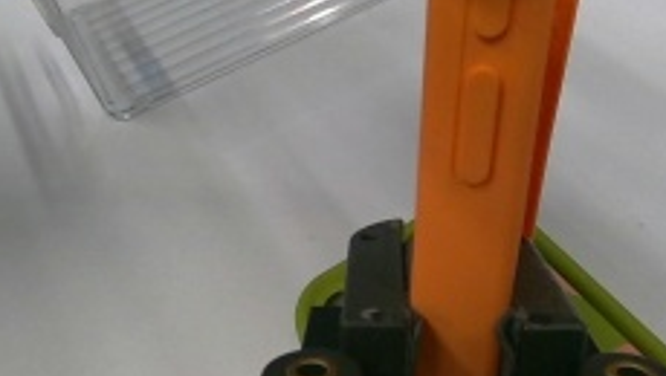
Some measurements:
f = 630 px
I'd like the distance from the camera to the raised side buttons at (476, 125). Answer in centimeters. 6.7
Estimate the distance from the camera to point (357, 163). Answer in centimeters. 22.5
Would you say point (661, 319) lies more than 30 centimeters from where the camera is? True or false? False.
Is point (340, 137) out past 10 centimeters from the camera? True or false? True.
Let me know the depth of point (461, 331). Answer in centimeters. 7.5
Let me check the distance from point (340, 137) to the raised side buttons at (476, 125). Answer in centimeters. 16.9
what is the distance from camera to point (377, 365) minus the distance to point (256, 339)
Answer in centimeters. -11.4
